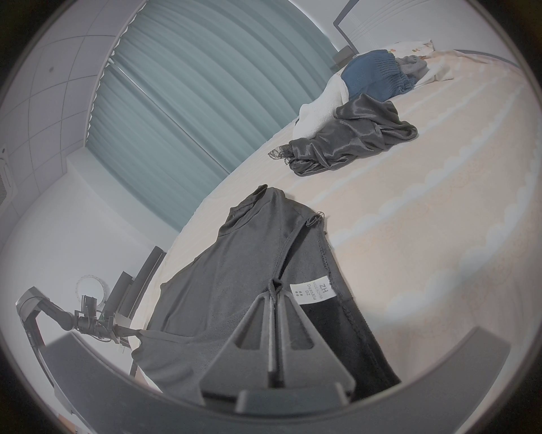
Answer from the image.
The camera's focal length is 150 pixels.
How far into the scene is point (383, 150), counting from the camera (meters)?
0.160
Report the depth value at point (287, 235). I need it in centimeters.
17.1
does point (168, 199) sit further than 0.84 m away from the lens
yes
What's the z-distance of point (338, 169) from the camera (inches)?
8.1
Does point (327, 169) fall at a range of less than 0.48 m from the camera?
yes
